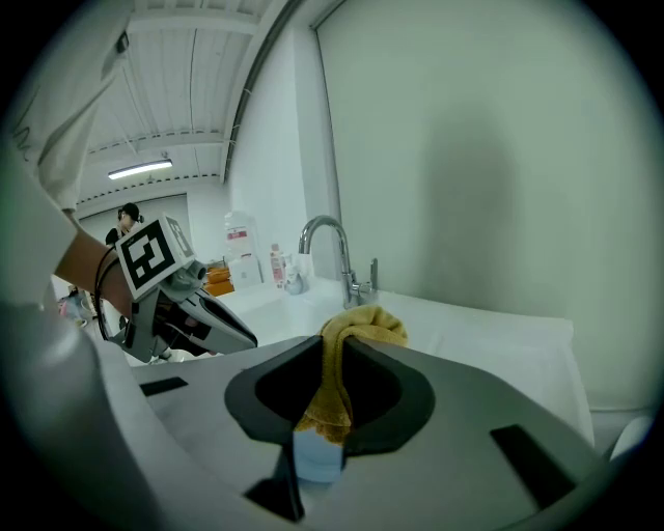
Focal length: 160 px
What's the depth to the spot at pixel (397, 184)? About 452 millimetres.
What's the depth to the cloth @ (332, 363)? About 98 millimetres.
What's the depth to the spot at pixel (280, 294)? About 648 millimetres.
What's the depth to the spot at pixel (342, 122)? About 551 millimetres.
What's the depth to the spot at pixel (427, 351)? About 239 millimetres.
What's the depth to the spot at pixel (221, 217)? About 3628 millimetres.
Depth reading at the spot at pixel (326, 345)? About 101 millimetres.
